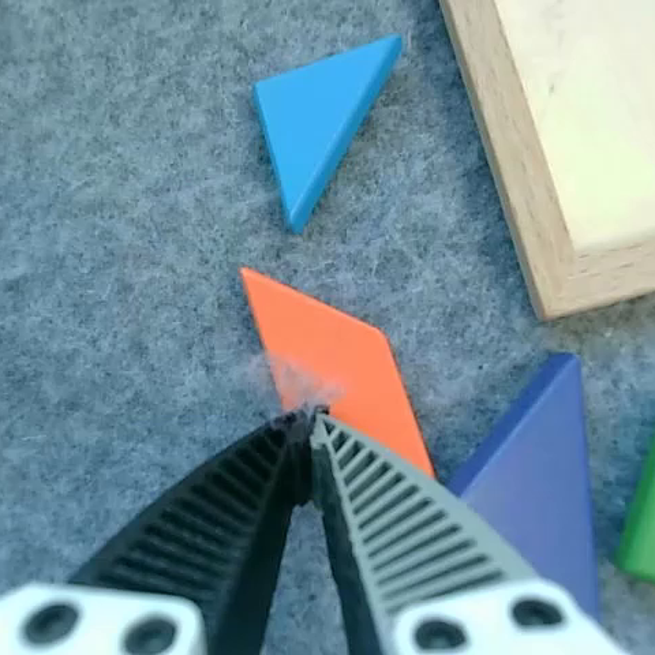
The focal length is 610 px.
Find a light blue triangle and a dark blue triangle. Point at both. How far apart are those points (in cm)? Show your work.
Light blue triangle: pixel (313, 108), depth ≈ 13.4 cm
Dark blue triangle: pixel (524, 481), depth ≈ 11.6 cm
Gap across the image ≈ 8.6 cm
Depth gap = 13.4 - 11.6 = 1.8 cm
Total distance = sqrt(gap across the image^2 + depth gap^2) = sqrt(8.6^2 + 1.8^2) = 8.8 cm
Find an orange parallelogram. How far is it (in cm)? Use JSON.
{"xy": [318, 344], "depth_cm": 12.8}
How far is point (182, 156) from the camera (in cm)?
14.7
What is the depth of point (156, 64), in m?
0.151
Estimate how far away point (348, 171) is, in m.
0.140
